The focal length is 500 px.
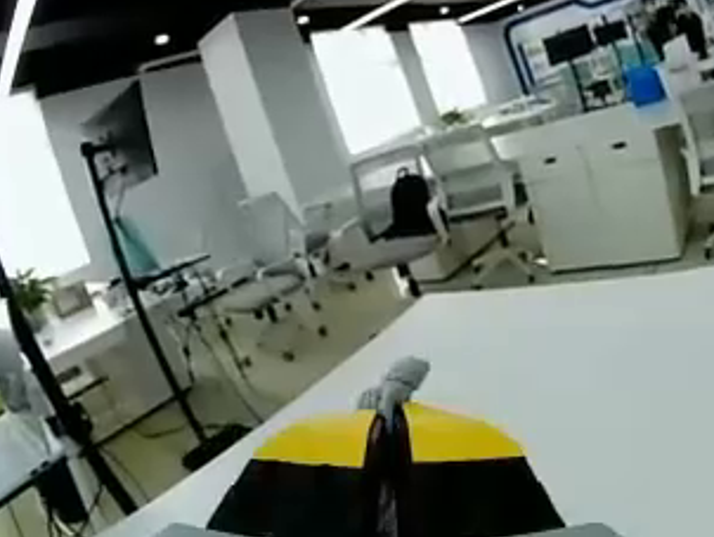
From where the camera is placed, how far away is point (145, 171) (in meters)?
1.71

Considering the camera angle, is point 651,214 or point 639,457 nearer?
point 639,457

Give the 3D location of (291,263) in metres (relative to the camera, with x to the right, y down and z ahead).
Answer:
(-0.443, -0.028, 3.426)

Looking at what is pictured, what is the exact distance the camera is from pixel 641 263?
2.43 m

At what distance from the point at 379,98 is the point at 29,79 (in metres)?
3.68

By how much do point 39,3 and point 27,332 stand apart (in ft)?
11.16

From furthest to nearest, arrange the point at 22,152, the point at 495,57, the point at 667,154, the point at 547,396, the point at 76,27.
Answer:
the point at 495,57
the point at 22,152
the point at 76,27
the point at 667,154
the point at 547,396

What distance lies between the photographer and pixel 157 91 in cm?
475.2

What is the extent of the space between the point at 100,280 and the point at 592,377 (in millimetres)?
4559

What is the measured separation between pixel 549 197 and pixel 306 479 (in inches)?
110.14

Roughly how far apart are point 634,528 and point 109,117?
2.03m

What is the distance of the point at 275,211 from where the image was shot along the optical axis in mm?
3547

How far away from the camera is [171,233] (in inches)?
187.19

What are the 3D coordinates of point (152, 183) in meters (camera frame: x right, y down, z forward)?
(-2.045, -0.793, 4.669)

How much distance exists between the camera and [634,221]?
2.34 m

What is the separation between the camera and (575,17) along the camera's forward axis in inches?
183.94

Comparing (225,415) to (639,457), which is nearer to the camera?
(639,457)

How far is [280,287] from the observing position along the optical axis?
3.21 metres

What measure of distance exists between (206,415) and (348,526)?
9.419 ft

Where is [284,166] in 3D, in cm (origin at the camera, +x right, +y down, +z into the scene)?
(-65.3, -90.8, 443.6)

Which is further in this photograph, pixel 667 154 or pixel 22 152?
pixel 22 152

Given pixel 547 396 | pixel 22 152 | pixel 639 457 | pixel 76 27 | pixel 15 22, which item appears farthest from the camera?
pixel 22 152

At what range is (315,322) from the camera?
358.7 centimetres
